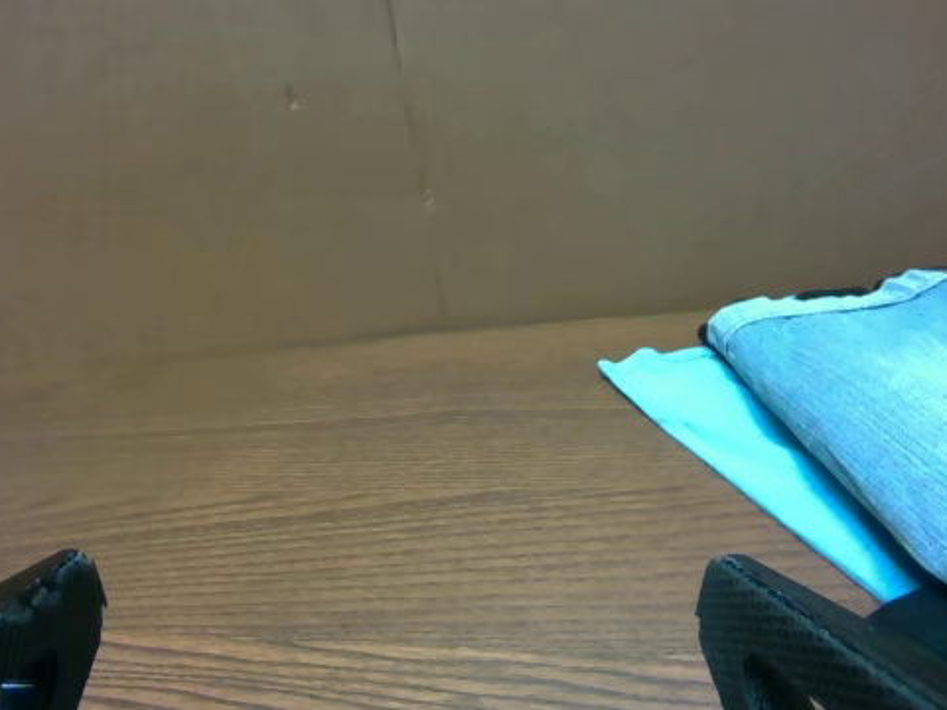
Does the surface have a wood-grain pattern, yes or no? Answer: Yes, it does.
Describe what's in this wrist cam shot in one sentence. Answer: Two dark gripper fingers are over a brown wood-grain surface, with a bright blue cloth and a denim-like item at the right edge and a plain brown panel behind.
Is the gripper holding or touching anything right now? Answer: No, the jaws are open and nothing is between them.
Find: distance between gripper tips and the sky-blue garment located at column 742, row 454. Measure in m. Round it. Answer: 0.36 m
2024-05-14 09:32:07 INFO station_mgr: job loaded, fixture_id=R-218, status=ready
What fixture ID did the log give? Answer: The fixture ID in the log is R-218.
